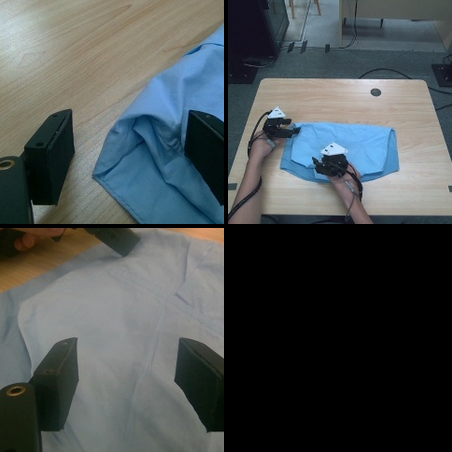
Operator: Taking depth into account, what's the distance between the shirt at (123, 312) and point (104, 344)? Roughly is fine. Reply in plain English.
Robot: I'd say 0.03 m.
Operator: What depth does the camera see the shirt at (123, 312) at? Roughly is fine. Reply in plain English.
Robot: 0.16 m.
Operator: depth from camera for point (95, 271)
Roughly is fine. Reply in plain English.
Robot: 0.19 m.
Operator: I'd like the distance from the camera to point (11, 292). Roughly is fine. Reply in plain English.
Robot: Maybe 0.18 m.
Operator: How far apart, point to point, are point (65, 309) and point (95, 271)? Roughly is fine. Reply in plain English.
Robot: About 0.05 m apart.
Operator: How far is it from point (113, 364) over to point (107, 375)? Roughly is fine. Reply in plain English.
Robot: My estimate is 0.01 m.
